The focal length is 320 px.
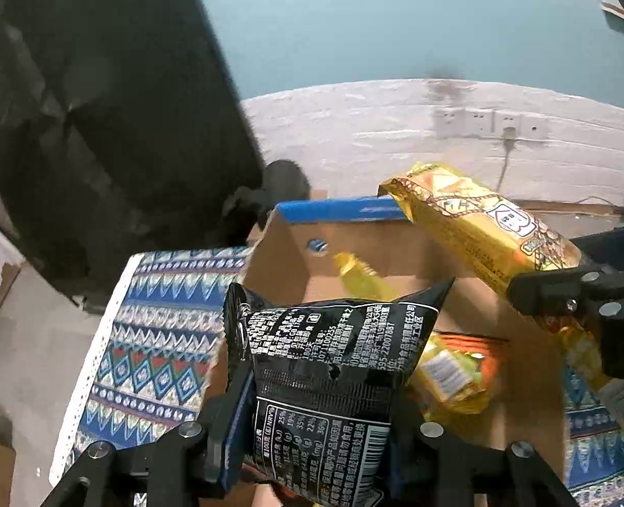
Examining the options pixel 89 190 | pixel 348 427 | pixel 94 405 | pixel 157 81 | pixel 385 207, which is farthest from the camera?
pixel 157 81

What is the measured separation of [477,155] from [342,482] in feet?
3.01

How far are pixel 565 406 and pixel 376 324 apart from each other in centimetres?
14.5

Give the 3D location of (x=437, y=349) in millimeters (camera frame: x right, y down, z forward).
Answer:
(92, 68, 209)

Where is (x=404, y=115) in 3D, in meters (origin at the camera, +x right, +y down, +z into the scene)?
(0.241, -0.368, 0.749)

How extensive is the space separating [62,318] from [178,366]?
113.9 cm

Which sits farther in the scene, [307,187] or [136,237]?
[307,187]

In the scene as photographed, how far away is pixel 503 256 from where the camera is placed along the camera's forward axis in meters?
0.12

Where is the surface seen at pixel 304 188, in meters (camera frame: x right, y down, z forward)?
(-0.021, -0.192, 0.909)

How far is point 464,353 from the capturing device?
0.23 metres

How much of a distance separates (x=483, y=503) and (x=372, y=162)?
2.775ft

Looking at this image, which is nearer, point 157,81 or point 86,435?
point 86,435

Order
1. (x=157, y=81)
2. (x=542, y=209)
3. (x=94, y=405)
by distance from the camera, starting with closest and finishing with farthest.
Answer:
(x=94, y=405), (x=157, y=81), (x=542, y=209)

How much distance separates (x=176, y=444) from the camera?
6.3 centimetres

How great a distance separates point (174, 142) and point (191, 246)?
21.8 centimetres

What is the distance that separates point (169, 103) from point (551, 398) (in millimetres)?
682

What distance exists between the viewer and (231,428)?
0.235 ft

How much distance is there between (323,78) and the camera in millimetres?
713

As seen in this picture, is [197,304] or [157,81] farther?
[157,81]

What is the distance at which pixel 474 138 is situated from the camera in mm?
747

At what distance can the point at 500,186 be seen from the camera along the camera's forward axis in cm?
83.1

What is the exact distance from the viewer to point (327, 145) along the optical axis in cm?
85.8

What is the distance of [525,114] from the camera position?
2.120ft
